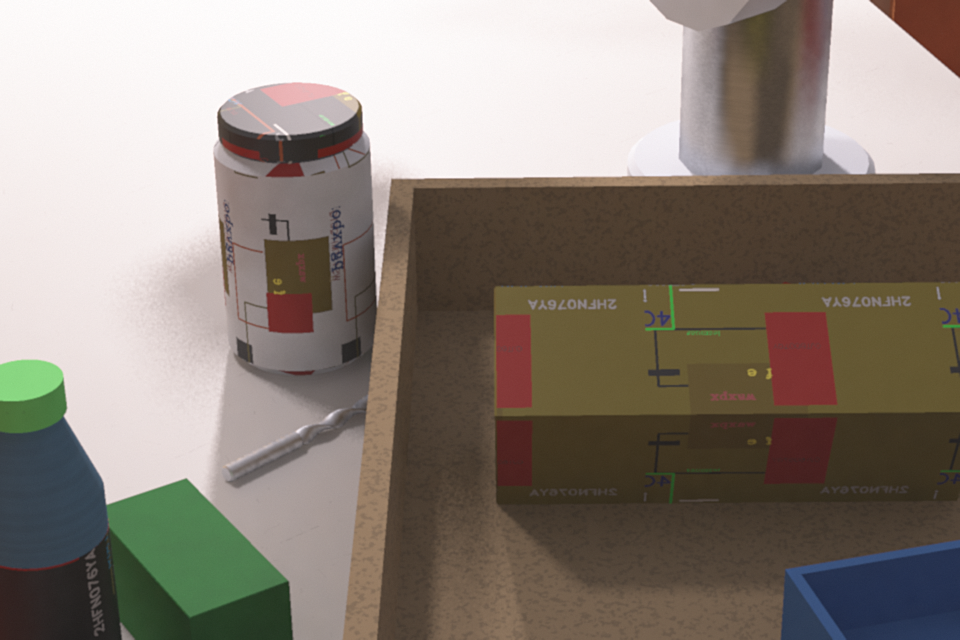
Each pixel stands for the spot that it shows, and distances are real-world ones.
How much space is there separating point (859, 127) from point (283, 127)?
47.0cm

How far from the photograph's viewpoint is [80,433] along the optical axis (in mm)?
1024

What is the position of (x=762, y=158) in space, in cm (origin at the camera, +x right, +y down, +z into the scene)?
(15.7, -9.0, 117.4)

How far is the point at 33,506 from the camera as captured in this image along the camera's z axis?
75.0cm

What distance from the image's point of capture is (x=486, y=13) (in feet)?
5.05

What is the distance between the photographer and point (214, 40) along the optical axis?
1497mm

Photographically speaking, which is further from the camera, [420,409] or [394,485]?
[420,409]

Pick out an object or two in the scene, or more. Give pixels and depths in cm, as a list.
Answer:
- box (727, 393): 90.9 cm

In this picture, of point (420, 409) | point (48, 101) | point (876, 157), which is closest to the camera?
point (420, 409)

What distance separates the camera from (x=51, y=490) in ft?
2.47

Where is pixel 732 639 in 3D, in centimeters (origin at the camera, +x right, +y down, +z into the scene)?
(10.4, 13.1, 86.7)

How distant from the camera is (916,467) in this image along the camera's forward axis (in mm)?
934

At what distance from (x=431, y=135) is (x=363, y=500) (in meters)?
0.54

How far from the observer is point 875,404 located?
90.4 cm

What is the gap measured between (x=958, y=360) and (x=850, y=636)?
5.39 inches

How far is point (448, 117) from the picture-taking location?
1367 millimetres

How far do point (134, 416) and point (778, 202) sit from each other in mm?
346

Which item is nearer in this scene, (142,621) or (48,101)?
(142,621)
